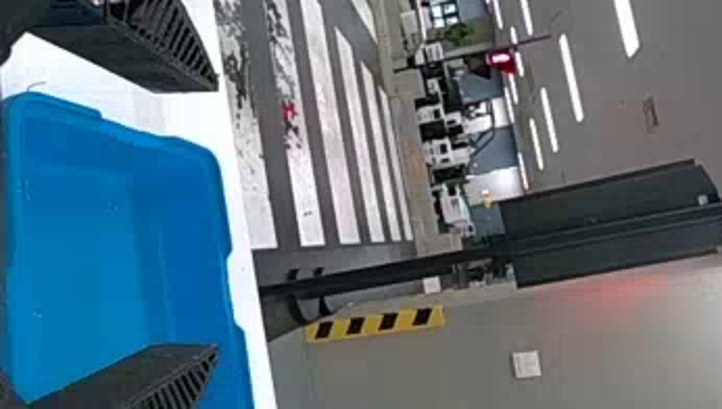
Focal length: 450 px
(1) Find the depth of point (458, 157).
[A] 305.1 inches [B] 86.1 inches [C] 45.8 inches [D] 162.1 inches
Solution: A
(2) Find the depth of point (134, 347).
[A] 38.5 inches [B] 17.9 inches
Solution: B
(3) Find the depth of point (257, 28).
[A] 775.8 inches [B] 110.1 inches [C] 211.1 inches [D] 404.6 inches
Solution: B
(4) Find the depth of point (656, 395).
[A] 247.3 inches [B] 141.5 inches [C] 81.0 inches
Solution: C
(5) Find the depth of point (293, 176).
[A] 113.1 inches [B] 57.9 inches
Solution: A
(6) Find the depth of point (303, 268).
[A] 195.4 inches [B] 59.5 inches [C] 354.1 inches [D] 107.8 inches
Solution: D
